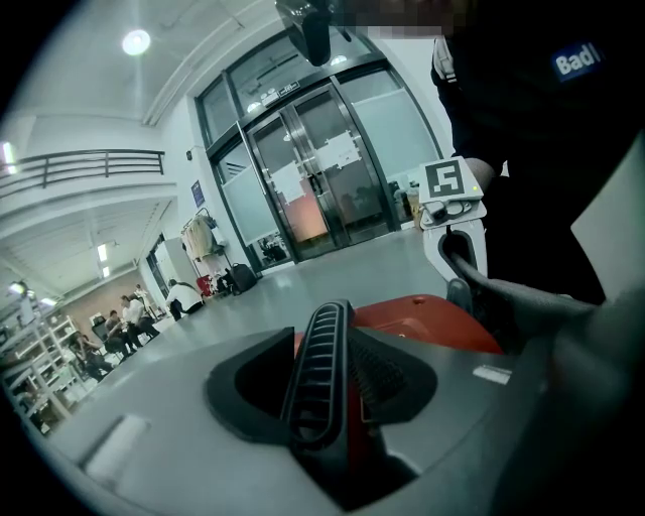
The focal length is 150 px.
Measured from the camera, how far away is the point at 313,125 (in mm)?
1819

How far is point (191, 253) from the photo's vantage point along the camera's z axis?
7.040ft

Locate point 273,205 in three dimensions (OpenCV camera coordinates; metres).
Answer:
(-0.784, -0.813, 2.323)

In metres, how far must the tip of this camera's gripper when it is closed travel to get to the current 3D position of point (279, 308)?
1.22

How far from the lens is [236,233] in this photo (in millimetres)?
2649

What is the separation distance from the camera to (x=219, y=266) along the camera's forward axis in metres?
2.55

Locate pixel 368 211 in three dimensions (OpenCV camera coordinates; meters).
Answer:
(0.662, -0.638, 2.089)

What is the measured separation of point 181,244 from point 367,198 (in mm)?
3748

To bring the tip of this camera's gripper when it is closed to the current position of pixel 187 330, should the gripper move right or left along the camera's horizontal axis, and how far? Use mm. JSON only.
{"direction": "left", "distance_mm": 1696}

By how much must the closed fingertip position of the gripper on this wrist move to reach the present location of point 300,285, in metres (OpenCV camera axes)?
(-0.229, 0.260, 1.428)

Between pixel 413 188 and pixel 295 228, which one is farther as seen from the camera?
pixel 295 228

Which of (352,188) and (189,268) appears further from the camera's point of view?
(189,268)

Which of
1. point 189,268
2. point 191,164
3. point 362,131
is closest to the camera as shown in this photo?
point 362,131

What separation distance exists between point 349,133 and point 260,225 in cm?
204.3

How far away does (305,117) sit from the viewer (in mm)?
1792

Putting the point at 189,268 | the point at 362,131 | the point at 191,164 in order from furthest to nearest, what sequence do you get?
the point at 189,268 > the point at 191,164 > the point at 362,131

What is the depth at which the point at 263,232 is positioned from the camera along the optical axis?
8.549 feet

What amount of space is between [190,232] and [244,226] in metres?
0.95

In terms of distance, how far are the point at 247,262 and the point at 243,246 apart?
0.32m

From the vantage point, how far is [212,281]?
238.9cm

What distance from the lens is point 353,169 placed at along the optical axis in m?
1.94

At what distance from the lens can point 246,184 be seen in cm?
238.1

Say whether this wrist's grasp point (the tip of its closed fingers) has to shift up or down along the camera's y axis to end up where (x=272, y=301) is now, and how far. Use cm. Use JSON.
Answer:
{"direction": "down", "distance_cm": 40.0}

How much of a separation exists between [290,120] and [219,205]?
6.230 feet

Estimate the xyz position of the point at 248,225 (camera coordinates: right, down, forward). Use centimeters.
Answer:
(-136.7, -56.0, 262.8)

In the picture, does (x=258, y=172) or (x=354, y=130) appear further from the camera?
(x=258, y=172)

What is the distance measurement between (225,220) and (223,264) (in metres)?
0.82
